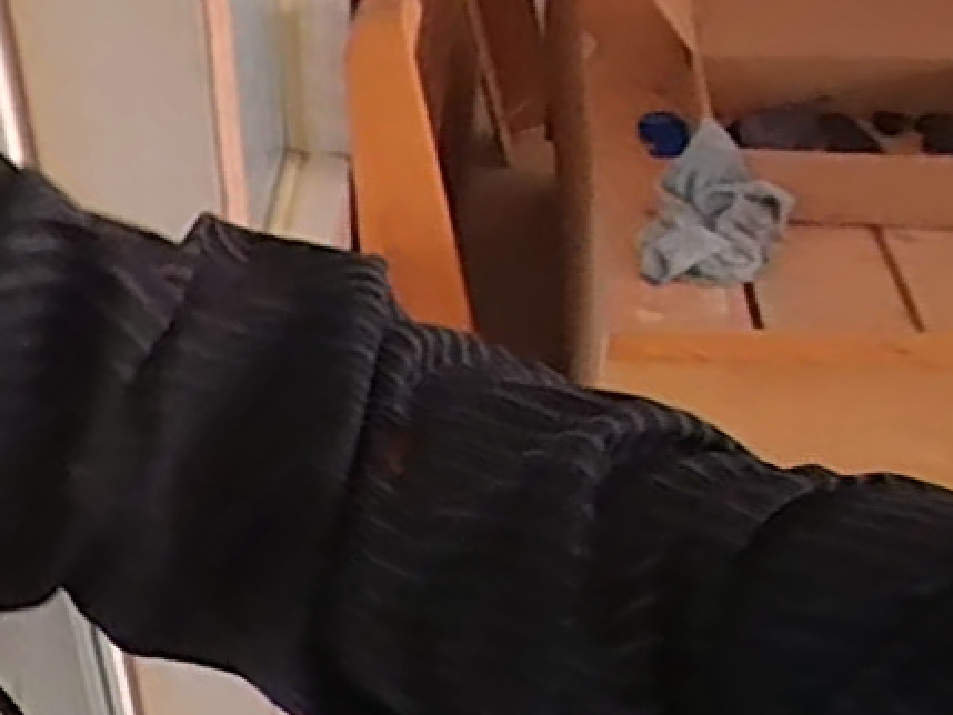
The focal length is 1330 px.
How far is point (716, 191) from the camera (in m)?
1.310
